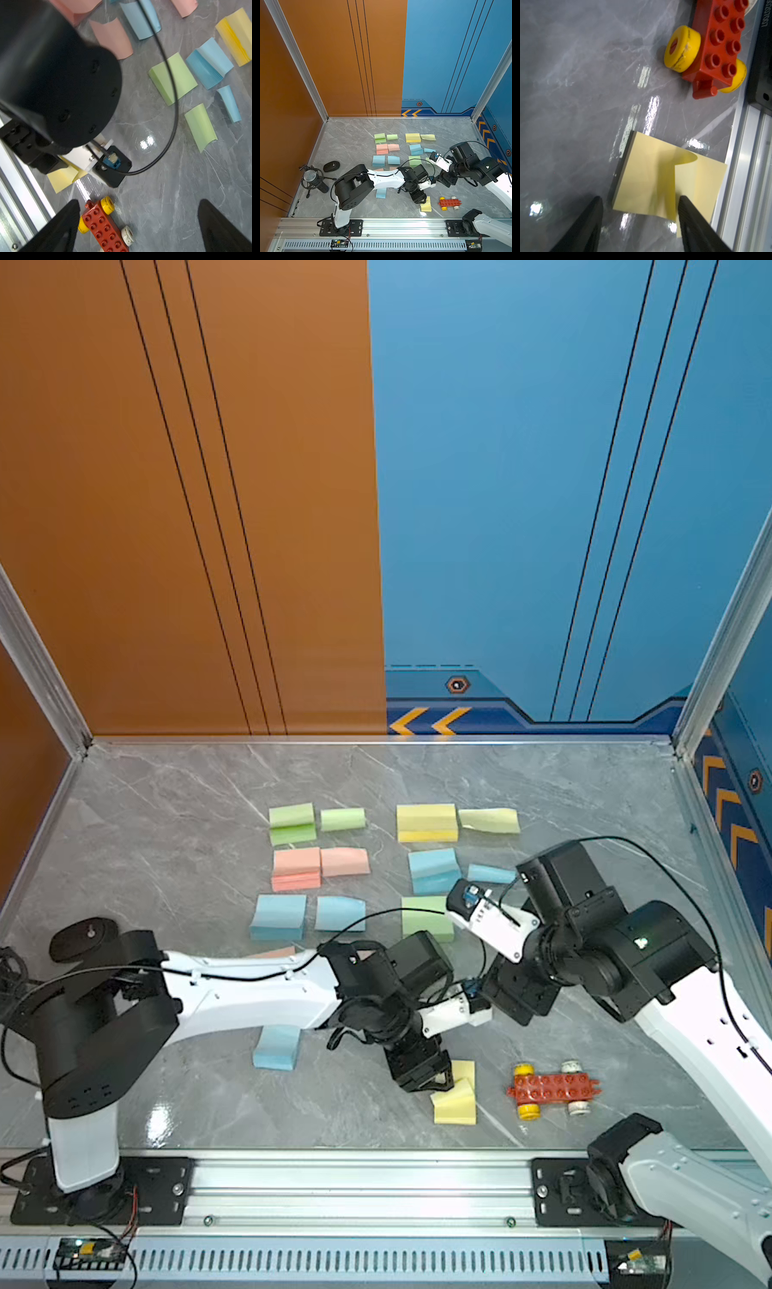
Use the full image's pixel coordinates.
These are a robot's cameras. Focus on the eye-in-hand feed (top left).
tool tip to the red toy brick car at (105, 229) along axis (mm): 84
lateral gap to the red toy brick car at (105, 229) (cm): left: 5.9
